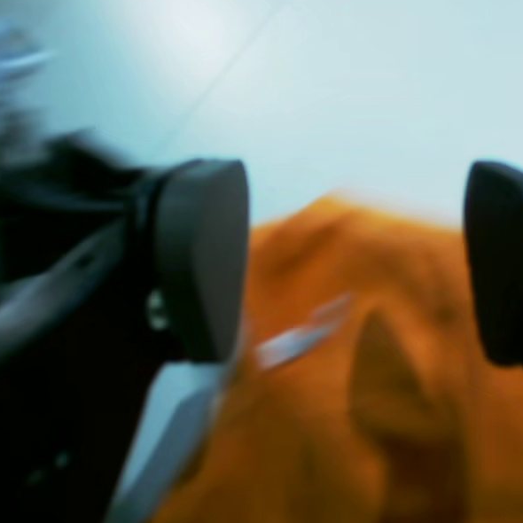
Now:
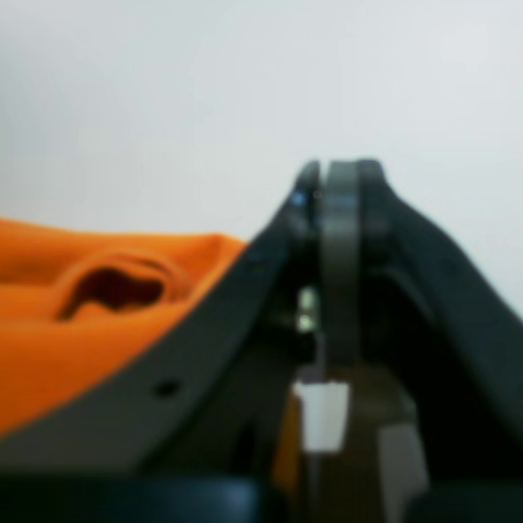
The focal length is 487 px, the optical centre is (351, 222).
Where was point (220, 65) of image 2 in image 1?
out of view
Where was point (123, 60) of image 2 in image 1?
out of view
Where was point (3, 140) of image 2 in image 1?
[412, 157]
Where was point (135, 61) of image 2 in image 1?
out of view
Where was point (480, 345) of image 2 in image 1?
on the gripper
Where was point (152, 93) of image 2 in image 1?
out of view
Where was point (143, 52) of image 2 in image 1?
out of view
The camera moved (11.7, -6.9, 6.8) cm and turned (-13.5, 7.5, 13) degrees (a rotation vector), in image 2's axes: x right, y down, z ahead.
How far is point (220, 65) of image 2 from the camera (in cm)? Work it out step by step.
In image 1: out of view, so can't triangulate
Depth by eye ~ 15.6 cm
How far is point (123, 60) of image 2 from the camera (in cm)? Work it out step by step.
In image 1: out of view, so can't triangulate
Depth by eye ~ 17.0 cm
